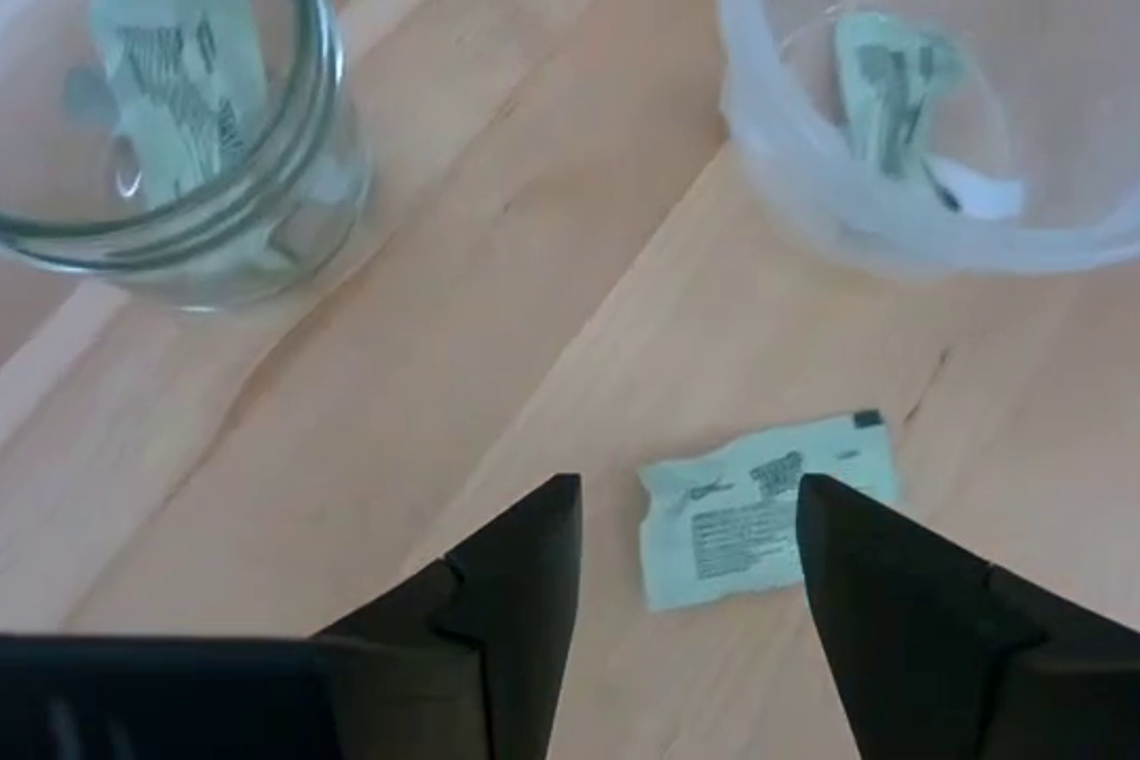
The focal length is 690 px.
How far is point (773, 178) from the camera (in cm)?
15.6
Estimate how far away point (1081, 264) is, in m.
0.117
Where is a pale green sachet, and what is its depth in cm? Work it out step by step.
Location: (716, 530)
Endpoints: (750, 436), (781, 584)
Size in pixels = √((781 − 750)² + (584 − 436)²) = 151 px
True size ≈ 3.2 cm
Distance = focal length × true size ÷ size in pixels = 690 × 3.2 ÷ 151 = 14.6 cm
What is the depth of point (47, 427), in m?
0.136
